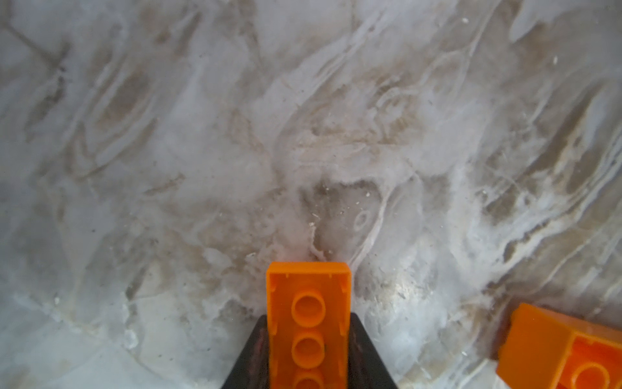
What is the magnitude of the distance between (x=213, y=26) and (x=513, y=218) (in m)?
0.14

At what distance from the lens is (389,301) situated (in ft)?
0.32

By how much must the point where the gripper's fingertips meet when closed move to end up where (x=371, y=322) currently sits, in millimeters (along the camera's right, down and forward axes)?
(30, -2, 3)

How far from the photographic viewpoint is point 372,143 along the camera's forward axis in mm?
91

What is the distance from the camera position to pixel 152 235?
0.09 m

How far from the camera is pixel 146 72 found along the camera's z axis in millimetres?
89

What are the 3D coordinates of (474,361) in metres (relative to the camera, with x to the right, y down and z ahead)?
(0.076, 0.066, 0.098)

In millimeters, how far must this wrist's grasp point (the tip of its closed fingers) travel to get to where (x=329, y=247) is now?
35

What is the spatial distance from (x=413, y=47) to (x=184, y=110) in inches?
3.81

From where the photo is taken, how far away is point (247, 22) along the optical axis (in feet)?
0.29

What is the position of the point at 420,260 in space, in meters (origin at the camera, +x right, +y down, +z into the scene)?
(0.049, 0.023, 0.095)

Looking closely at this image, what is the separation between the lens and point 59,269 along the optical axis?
0.314 feet

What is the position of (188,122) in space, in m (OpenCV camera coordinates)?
(-0.049, -0.032, 0.090)

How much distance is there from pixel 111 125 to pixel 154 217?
39 mm

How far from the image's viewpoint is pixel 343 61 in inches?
3.48

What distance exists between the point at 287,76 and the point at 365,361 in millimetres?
100

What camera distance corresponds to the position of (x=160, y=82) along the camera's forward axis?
89 mm

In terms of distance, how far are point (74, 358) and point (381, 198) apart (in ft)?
0.51

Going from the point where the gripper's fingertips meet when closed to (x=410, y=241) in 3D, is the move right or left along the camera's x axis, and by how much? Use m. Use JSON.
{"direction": "right", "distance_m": 0.046}

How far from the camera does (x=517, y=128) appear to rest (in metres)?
0.09

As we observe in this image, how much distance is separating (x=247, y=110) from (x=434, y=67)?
0.08m
